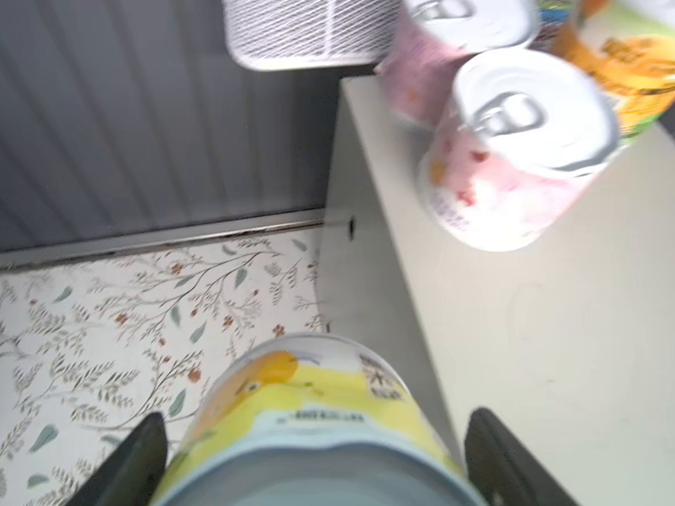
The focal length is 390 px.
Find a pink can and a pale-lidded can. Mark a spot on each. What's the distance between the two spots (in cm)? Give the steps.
Pink can: pixel (525, 142), depth ~ 16.7 cm
Pale-lidded can: pixel (667, 2), depth ~ 18.6 cm
Offset in the image plane ~ 10.3 cm
Depth offset = 18.6 - 16.7 = 1.9 cm
Straight-line distance = sqrt(offset in the image plane**2 + depth offset**2) = sqrt(10.3**2 + 1.9**2) = 10.5 cm
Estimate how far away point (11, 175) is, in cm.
47.9
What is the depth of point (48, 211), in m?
0.544
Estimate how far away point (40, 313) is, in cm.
52.4
